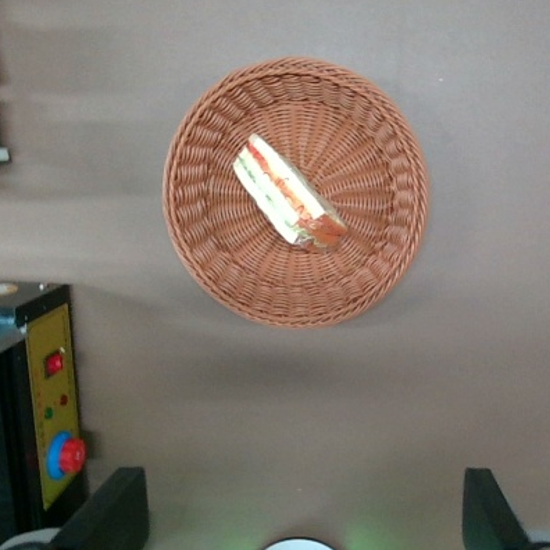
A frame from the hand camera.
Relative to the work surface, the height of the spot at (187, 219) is 3.8 cm.
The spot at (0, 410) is 13.6 cm above the work surface.
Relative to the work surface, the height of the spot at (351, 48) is 0.0 cm.
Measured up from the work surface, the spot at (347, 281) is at 2.4 cm.
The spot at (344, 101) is 2.9 cm above the work surface.
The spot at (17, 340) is 12.8 cm above the work surface.
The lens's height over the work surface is 65.9 cm.
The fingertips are 51.5 cm off the work surface.
